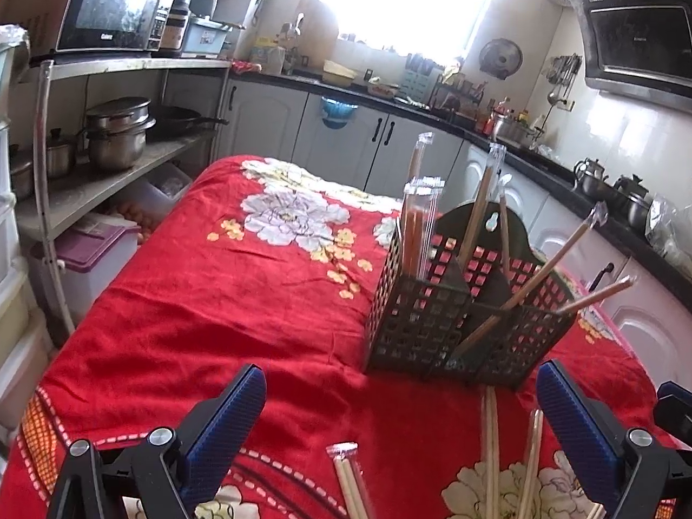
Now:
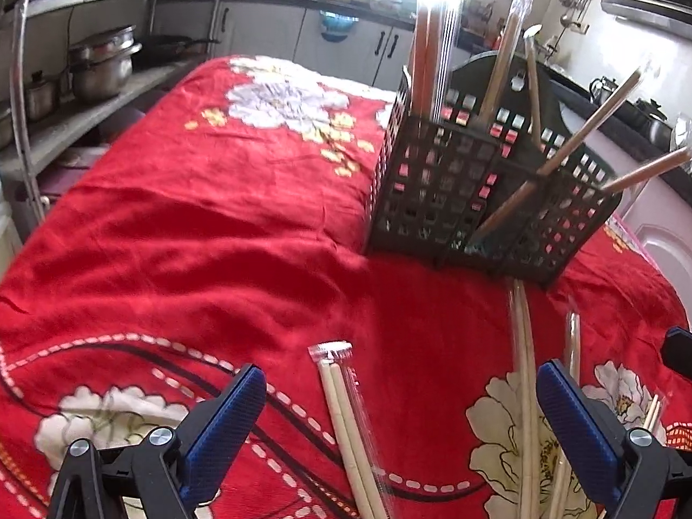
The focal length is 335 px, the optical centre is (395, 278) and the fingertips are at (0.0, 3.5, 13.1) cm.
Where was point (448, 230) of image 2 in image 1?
[431, 353]
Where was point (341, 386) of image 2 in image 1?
[350, 475]
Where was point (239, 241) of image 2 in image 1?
[267, 362]
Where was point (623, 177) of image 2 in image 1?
[578, 301]
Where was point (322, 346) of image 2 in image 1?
[336, 446]
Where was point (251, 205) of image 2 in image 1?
[274, 329]
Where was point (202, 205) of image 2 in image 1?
[234, 328]
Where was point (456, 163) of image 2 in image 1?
[437, 307]
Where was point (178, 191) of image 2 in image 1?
[213, 312]
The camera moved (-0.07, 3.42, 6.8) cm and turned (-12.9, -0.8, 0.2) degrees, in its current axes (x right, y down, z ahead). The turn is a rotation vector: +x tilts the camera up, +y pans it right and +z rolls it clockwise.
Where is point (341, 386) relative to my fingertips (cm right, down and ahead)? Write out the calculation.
In image 1: (350, 475)
Lens distortion: too large to triangulate
Depth: about 15.9 cm
Right of the camera: about -2.7 cm
Down from the camera: about 5.4 cm
From the fingertips = (right, down, depth) - fingertips = (-2.7, 5.4, 15.9) - (0.0, 3.5, 13.1) = (-2.7, 1.9, 2.8) cm
If I closed now, would that point be between the fingertips? no
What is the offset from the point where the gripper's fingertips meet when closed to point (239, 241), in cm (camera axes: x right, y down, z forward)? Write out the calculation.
In image 1: (267, 362)
Lens distortion: too large to triangulate
Depth: about 19.3 cm
Right of the camera: about -9.8 cm
Down from the camera: about -2.3 cm
From the fingertips = (right, down, depth) - fingertips = (-9.8, -2.3, 19.3) - (0.0, 3.5, 13.1) = (-9.8, -5.8, 6.2) cm
If I closed now, would that point be between the fingertips? no
